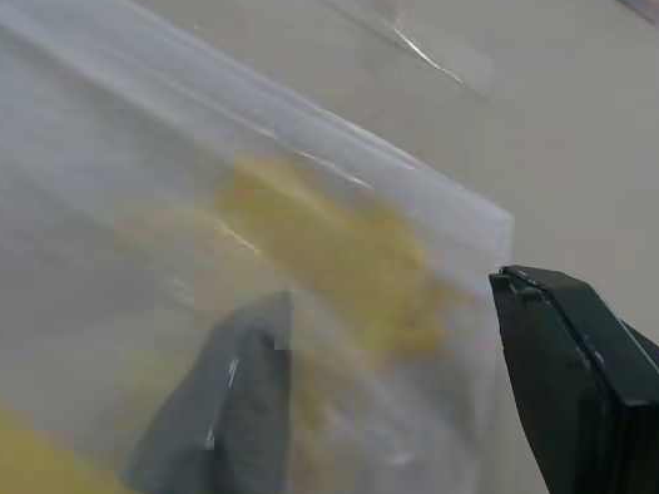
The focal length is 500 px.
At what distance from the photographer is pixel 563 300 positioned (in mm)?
73

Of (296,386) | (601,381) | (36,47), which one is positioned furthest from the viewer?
(36,47)

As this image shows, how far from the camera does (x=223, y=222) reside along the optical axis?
0.389 feet

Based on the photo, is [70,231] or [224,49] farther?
[224,49]

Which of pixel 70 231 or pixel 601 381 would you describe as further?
pixel 70 231

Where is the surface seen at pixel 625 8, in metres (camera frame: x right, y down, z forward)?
(0.175, -0.141, 0.280)

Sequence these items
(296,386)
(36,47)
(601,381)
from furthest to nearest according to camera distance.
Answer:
(36,47), (296,386), (601,381)

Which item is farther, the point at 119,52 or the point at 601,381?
the point at 119,52

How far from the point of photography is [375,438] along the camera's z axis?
0.094 metres

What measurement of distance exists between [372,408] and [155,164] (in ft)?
0.257

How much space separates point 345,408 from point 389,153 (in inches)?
3.10

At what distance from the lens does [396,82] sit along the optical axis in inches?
6.82

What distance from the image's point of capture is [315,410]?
0.311 feet

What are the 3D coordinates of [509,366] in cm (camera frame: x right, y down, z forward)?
(3.3, 2.2, 8.7)

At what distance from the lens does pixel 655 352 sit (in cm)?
6.4

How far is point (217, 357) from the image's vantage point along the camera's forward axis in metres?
0.078

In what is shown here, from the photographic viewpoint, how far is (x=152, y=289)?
0.105 meters

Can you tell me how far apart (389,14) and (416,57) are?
26 mm

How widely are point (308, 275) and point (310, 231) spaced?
0.013 meters

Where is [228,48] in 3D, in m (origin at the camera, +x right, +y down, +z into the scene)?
(-0.031, -0.062, 0.155)

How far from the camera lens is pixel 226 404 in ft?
0.227

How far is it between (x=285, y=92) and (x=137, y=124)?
0.146 ft
